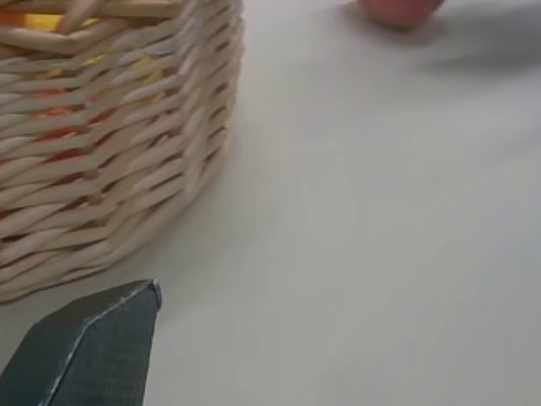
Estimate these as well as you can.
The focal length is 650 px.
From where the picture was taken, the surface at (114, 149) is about 19 cm away.
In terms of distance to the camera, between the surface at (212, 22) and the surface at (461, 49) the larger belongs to the surface at (461, 49).
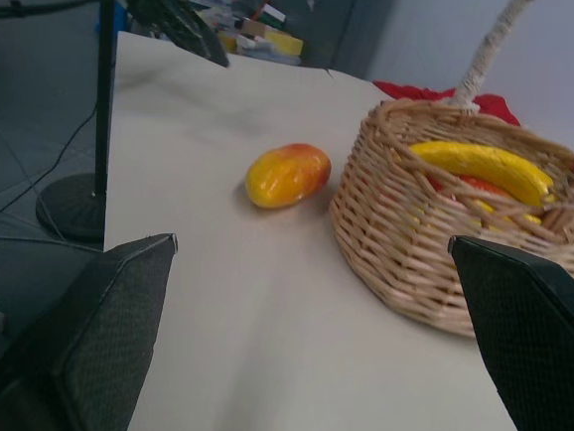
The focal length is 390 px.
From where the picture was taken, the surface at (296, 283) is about 28 cm away.
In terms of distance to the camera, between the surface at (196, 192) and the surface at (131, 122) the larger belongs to the surface at (131, 122).
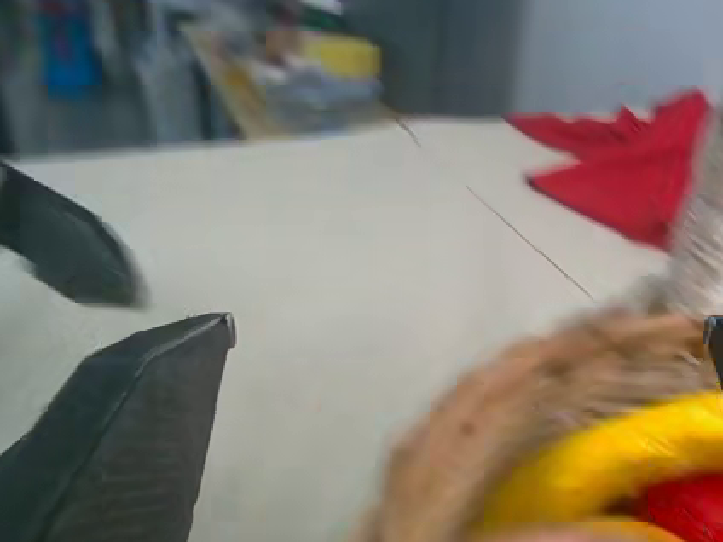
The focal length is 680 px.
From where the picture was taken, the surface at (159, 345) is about 8 cm away.
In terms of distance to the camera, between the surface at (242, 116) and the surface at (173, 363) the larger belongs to the surface at (242, 116).
